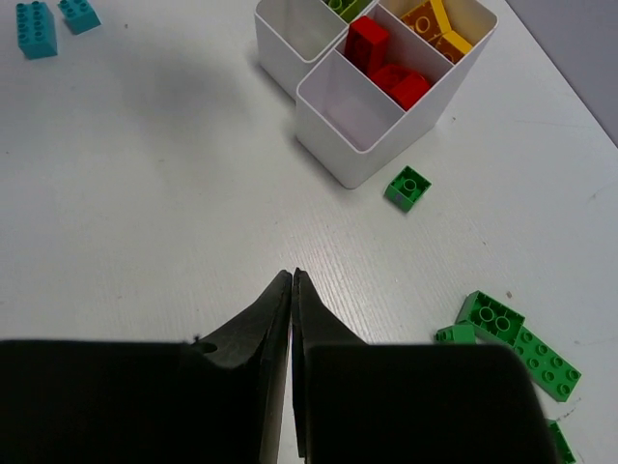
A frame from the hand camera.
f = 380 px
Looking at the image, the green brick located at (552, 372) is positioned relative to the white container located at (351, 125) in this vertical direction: down.
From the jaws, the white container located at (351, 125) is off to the right as seen in the photo.
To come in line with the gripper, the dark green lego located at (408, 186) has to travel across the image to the left.
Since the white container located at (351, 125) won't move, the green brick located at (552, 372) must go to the left in the image to meet it.
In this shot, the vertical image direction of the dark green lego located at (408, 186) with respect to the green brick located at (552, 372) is up.
